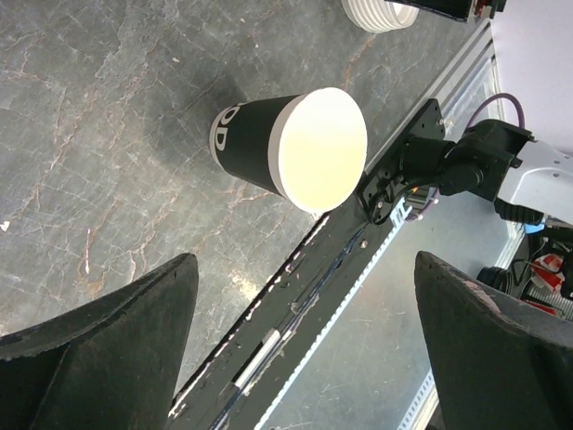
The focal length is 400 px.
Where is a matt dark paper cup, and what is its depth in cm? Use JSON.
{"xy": [287, 141], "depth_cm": 25.7}
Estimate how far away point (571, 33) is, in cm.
60.4
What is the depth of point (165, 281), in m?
0.11
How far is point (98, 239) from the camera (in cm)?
29.2
